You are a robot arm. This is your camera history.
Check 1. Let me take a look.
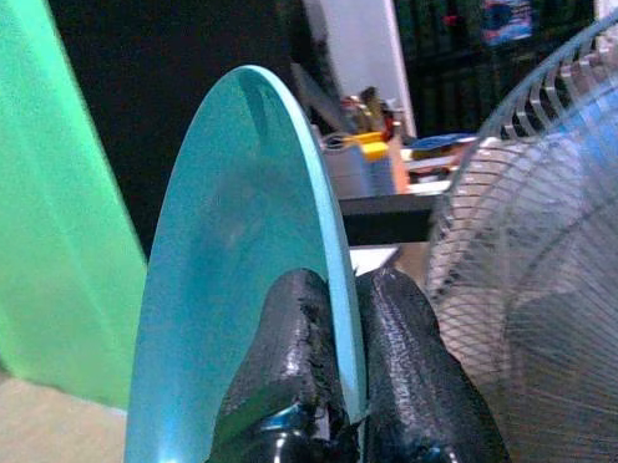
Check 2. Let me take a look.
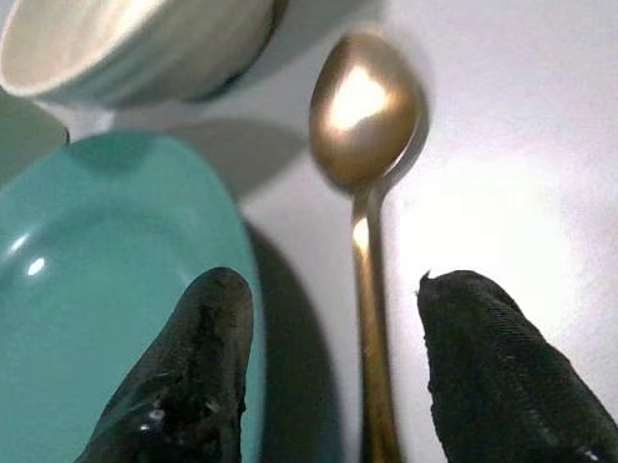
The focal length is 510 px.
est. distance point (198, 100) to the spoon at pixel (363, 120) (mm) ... 99
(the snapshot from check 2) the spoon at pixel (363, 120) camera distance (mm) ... 166
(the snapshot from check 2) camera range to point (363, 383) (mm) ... 134
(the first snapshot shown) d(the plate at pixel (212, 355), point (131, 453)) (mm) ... 58
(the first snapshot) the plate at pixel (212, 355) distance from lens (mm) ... 211
